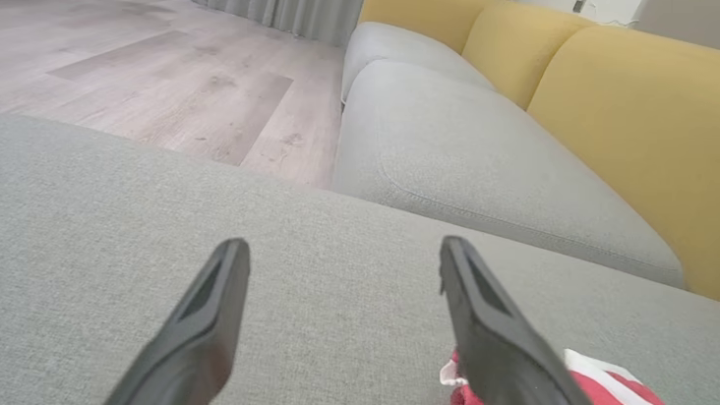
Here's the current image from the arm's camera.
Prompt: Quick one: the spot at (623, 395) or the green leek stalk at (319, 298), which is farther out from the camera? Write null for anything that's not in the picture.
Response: null

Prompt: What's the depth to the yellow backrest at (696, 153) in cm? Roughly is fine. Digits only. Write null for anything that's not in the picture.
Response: 91

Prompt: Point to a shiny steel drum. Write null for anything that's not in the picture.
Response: null

